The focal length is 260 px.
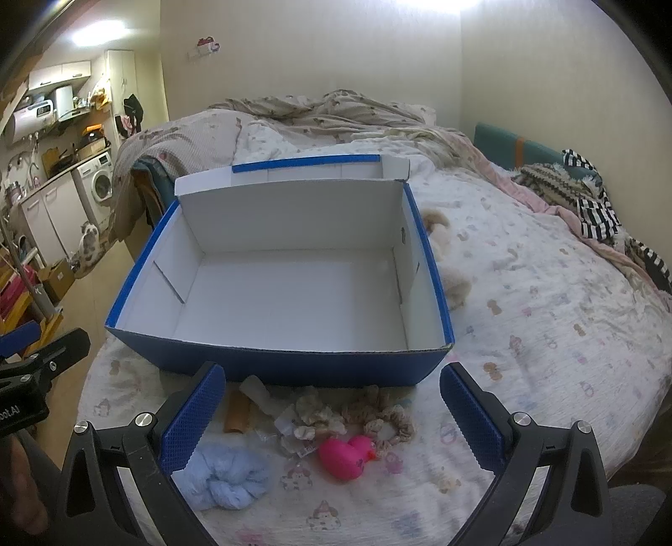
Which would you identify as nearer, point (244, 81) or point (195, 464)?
point (195, 464)

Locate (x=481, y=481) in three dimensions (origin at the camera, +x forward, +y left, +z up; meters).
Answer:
(0.172, -0.146, -0.188)

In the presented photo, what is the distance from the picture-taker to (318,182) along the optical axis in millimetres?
310

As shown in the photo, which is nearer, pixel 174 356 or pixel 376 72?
pixel 174 356

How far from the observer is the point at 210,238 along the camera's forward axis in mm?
385

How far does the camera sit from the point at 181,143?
53.6cm

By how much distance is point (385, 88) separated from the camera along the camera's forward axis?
4.193ft

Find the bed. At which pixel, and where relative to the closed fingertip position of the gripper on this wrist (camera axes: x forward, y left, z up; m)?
(546,319), offset (0.176, -0.336, -0.008)

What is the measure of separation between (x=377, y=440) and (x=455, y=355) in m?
0.147

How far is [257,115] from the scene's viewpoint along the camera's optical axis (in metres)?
1.254

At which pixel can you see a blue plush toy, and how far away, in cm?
(227, 479), 18.4 cm

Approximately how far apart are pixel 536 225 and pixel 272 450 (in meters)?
0.790

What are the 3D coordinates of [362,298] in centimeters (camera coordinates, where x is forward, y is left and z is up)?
(34.4, -3.8, -0.9)

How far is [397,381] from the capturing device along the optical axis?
9.75 inches

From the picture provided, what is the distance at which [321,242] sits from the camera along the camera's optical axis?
393 millimetres

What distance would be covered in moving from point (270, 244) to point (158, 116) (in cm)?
384.9

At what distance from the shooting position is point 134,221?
0.612 meters

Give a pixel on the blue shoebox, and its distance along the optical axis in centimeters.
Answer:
[277,273], 37.7 centimeters

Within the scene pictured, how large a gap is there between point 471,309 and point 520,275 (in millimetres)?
164
